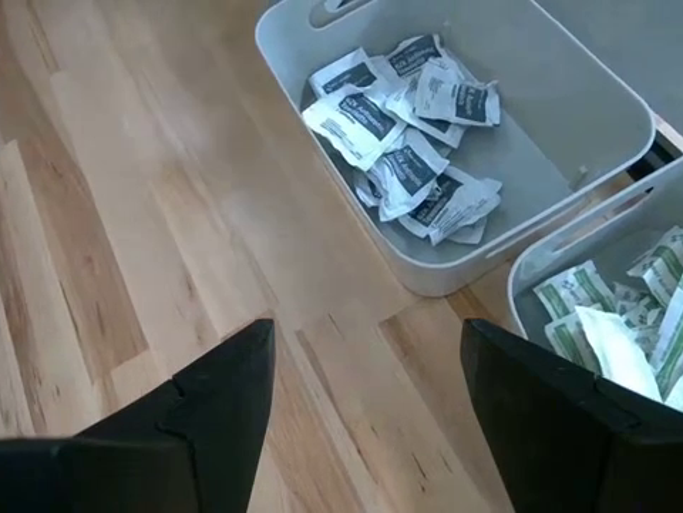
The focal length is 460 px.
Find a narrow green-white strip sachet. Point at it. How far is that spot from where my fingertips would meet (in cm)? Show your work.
Where the fingertips would meet: pixel (375, 335), depth: about 10.9 cm
Narrow green-white strip sachet: pixel (574, 289), depth: about 23.7 cm
Ahead = object depth - fingertip depth = 23.7 - 10.9 = 12.8 cm
Right of the fingertips: about 11.5 cm
Down from the fingertips: about -0.1 cm
Distance = sqrt(ahead^2 + right^2 + down^2) = sqrt(12.8^2 + 11.5^2 + (-0.1)^2) = 17.2 cm
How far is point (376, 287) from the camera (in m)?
0.289
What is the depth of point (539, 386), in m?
0.073
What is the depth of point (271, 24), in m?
0.279
